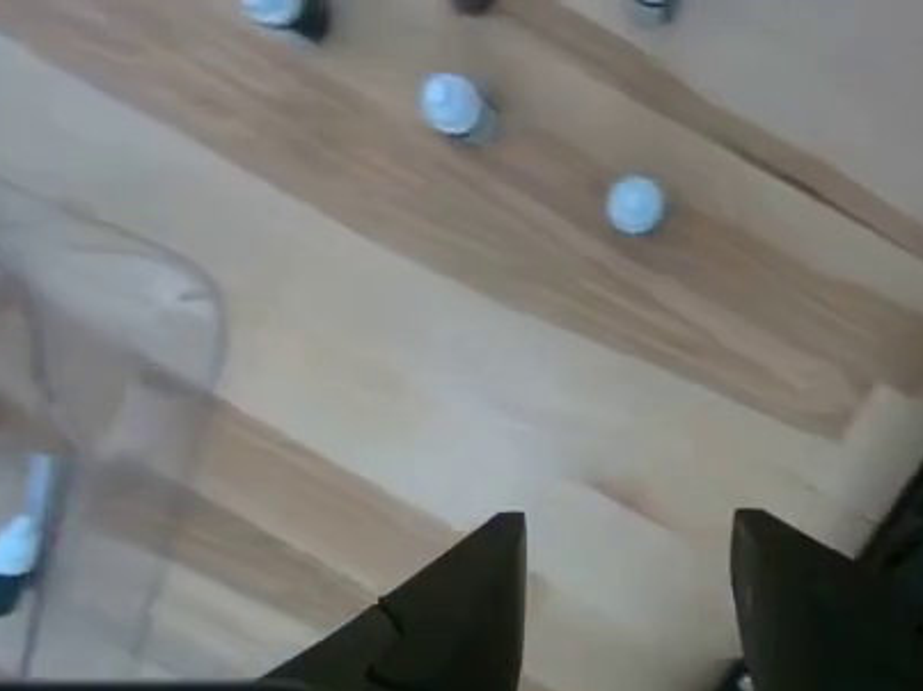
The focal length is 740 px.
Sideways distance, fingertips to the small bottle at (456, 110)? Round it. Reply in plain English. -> The lateral move that lines the hand up with the small bottle at (456, 110) is 5 cm to the left.
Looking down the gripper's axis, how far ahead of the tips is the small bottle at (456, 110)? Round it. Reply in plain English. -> The forward distance from the fingertips along the approach axis to the small bottle at (456, 110) is 16 cm.
